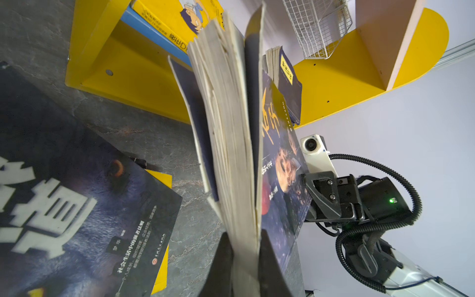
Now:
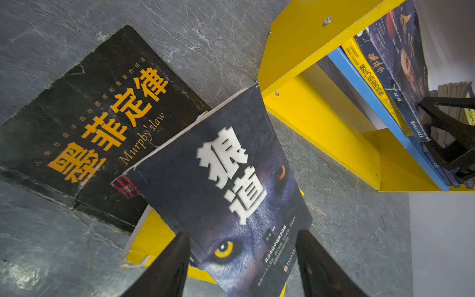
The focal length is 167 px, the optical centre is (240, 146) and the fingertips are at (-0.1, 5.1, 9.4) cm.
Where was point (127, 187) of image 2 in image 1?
out of view
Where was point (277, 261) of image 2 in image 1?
[139, 261]
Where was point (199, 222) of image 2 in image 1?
out of view
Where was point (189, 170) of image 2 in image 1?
out of view
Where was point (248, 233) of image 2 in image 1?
[72, 260]
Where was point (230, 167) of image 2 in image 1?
out of view
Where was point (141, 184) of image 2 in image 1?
out of view
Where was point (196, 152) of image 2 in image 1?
out of view
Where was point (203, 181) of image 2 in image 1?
out of view
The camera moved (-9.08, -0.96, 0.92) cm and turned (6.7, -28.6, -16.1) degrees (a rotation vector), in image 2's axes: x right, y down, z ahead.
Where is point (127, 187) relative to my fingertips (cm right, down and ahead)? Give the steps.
Same point in image 1: out of view, so can't triangulate
Depth ≈ 12.1 cm
Right of the camera ≈ -8.2 cm
Down from the camera ≈ 2.8 cm
Offset = (right, down, depth) - fingertips = (-8.2, 2.8, 12.1) - (-0.1, 5.1, 9.4) = (-8.1, -2.3, 2.7) cm
Is that point where the fingertips would close? no
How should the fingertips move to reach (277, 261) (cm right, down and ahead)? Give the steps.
Same point in image 1: (139, 261)
Lens distortion: small
Corrected for the turn = (139, 261) rotated by (-6.7, 28.6, 16.1) degrees = (203, 248)
Disparity in x = 203 - 277 = -74 px
Pixels from centre = 203 - 240 = -37 px
Depth = (focal length · move right - pixels from centre · move ahead) / disparity = (167 · (-9.08) - (-37) · 0.92) / (-74) = (-1516.36 - (-34.04)) / (-74) = -1482.32 / (-74) = 20.0 cm
Right of the camera ≈ 4.4 cm
Down from the camera ≈ 12.8 cm
Offset = (right, down, depth) - fingertips = (4.4, 12.8, 20.0) - (-0.1, 5.1, 9.4) = (4.5, 7.7, 10.6) cm
Is that point where the fingertips would close? no
